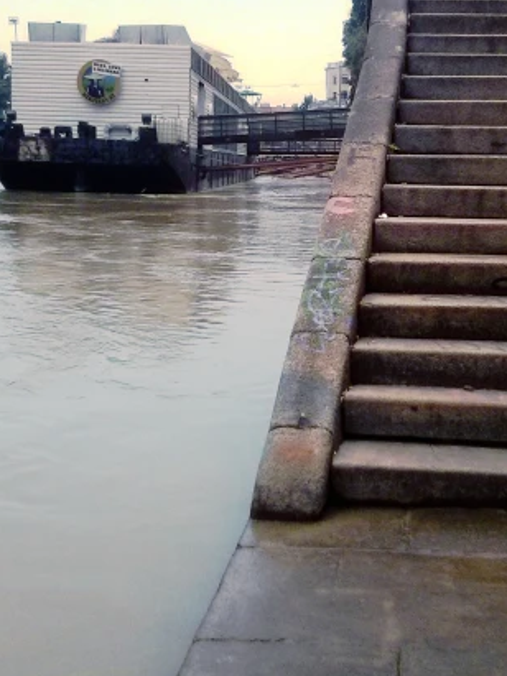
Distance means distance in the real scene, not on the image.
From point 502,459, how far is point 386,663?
135 cm

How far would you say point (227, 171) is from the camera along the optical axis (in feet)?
149

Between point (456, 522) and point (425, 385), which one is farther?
point (425, 385)

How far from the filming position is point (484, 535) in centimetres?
315

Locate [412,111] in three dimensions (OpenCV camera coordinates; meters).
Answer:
(1.02, -1.46, 6.42)

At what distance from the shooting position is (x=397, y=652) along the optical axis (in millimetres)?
2403

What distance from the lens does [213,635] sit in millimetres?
2493

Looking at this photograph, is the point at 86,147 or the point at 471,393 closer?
the point at 471,393

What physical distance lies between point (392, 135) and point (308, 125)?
3223 centimetres

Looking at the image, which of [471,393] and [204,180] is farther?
[204,180]

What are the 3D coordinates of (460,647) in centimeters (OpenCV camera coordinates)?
(49, 73, 243)

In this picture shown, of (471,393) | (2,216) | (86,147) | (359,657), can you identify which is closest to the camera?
(359,657)

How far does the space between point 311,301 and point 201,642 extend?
6.75 ft

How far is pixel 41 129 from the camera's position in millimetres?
33344

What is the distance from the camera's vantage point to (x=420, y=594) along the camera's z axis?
272 centimetres

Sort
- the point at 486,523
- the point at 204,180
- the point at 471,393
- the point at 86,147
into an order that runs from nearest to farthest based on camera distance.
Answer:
the point at 486,523 → the point at 471,393 → the point at 86,147 → the point at 204,180

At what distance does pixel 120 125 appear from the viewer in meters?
36.0

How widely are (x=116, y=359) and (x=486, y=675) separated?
12.3 feet

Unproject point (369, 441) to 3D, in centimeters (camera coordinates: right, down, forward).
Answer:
(43, 38, 374)

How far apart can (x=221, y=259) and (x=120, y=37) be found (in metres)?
31.3

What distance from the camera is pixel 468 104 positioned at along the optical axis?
6342mm

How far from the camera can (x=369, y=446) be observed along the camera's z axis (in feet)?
12.1

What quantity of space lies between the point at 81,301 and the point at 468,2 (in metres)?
4.07
